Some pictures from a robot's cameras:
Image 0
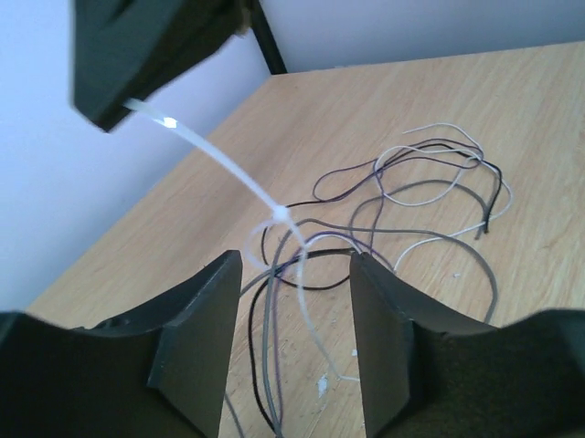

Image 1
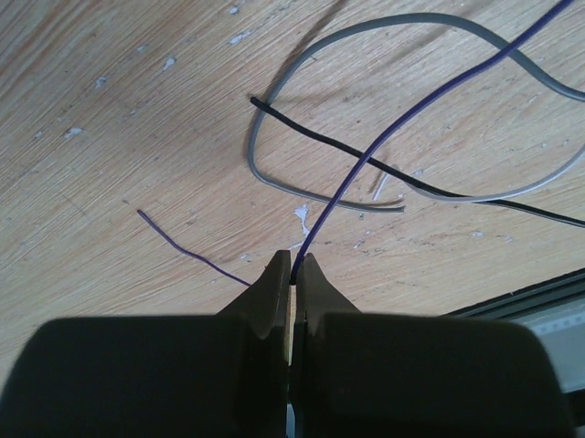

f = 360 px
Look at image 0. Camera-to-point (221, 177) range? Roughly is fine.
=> 56 cm
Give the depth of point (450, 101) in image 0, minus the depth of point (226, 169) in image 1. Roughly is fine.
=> 30 cm
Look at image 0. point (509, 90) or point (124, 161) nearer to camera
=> point (509, 90)
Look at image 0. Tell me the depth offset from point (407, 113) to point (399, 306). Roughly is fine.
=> -40 cm
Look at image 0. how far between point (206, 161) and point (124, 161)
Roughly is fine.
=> 14 cm
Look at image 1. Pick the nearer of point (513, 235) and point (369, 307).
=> point (513, 235)
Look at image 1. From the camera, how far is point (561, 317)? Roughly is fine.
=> 35 cm
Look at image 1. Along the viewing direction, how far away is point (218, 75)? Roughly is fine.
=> 13 cm
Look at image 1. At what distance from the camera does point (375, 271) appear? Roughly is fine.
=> 25 cm
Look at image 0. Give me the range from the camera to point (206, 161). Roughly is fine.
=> 61 cm
